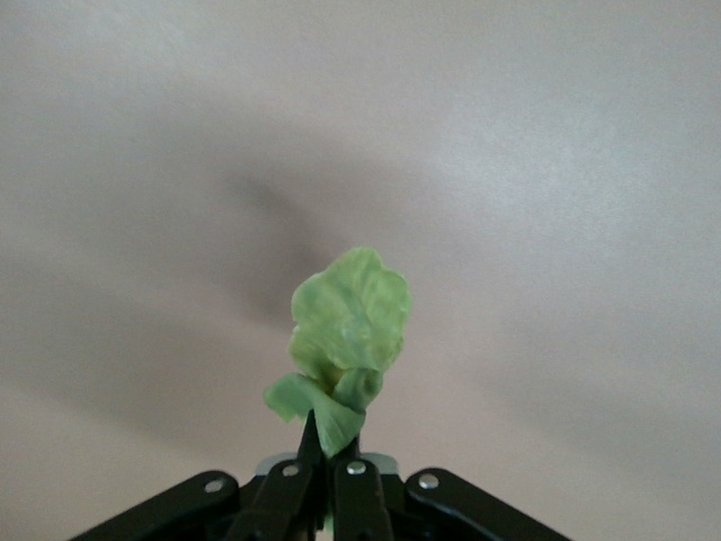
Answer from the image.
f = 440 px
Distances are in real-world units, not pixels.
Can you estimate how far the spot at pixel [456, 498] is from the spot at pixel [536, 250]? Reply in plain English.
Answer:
They're about 23.6cm apart.
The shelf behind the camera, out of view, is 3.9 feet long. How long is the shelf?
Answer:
The shelf is 3.9 feet long.
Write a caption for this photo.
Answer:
A black gripper holds a green, leafy piece above a plain pale surface.
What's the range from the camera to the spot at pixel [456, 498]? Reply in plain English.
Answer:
The camera is 10.2cm from the spot at pixel [456, 498].
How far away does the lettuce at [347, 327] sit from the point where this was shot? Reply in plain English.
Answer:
15.8cm from the camera.
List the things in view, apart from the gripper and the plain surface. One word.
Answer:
Lettuce
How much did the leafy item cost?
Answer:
I can't tell its price from the photo.
